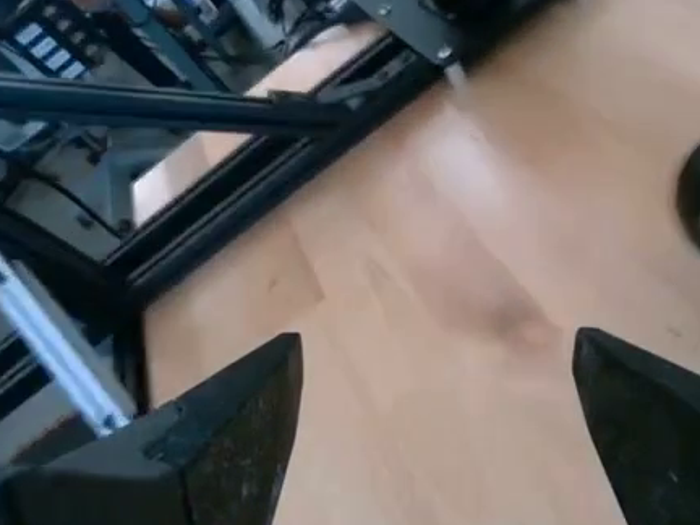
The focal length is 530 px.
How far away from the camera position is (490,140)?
0.322 metres

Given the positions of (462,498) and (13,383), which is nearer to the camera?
(462,498)

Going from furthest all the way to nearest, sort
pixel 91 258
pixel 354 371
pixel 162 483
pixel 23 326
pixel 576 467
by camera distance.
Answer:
1. pixel 91 258
2. pixel 23 326
3. pixel 354 371
4. pixel 576 467
5. pixel 162 483

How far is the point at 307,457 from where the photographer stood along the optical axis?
27.1 centimetres

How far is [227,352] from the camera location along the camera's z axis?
346 mm

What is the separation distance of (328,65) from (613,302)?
338mm

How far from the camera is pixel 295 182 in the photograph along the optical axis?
396 millimetres

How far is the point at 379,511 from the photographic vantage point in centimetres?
23.4

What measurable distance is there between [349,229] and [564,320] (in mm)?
157

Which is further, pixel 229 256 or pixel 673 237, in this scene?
pixel 229 256

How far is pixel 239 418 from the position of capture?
2.84 inches

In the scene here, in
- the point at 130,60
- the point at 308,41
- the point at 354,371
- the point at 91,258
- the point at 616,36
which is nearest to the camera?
the point at 354,371

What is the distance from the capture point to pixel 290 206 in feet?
1.294

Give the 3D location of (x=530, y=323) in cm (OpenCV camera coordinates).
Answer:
(8.6, 2.9, 24.3)

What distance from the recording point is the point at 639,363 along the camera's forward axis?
8.4 centimetres

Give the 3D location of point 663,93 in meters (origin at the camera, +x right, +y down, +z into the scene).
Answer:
(0.169, -0.092, 0.271)

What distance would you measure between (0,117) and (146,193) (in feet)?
0.691

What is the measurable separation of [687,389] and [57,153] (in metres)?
3.092

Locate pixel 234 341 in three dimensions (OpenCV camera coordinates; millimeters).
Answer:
(-74, 51, 348)

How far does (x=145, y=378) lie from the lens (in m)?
0.377

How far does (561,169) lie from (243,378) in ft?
0.814

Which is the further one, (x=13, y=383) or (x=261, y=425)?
(x=13, y=383)

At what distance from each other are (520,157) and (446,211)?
5.3cm
